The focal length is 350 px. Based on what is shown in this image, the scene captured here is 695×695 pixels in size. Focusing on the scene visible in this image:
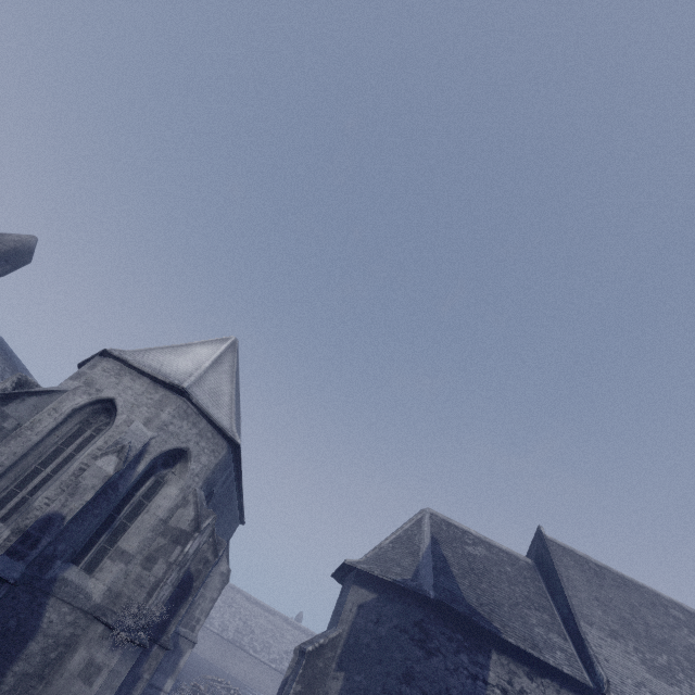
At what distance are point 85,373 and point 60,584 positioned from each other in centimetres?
552

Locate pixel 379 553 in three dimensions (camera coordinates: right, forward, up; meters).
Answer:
(1.44, 15.58, -9.23)

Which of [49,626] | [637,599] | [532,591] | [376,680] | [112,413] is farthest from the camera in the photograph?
[637,599]

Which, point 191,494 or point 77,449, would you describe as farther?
point 191,494

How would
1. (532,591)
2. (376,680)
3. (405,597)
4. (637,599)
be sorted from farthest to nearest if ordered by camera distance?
(637,599) → (532,591) → (405,597) → (376,680)

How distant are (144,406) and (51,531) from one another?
3.71 m

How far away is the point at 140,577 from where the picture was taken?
30.0ft

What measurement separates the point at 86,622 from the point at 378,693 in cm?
932

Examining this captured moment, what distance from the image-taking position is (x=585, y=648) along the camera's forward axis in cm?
1281

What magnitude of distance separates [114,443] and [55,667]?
494cm

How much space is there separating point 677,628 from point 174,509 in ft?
74.0

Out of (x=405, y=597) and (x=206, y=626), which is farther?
(x=206, y=626)

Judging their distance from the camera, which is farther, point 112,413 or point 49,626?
point 112,413

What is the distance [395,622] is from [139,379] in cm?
1253

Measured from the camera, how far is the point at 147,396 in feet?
34.7

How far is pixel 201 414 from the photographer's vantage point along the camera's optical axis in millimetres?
11273

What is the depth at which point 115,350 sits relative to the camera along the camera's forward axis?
11.2 m

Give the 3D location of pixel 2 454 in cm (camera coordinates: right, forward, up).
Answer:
(-863, 870, -268)

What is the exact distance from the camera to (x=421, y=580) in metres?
13.5

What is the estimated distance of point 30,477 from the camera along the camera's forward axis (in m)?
8.98

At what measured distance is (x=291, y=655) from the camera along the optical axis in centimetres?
5134

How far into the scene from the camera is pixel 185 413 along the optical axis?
35.6 feet

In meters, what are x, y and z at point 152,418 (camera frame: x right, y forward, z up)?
(-5.75, 10.24, -2.10)
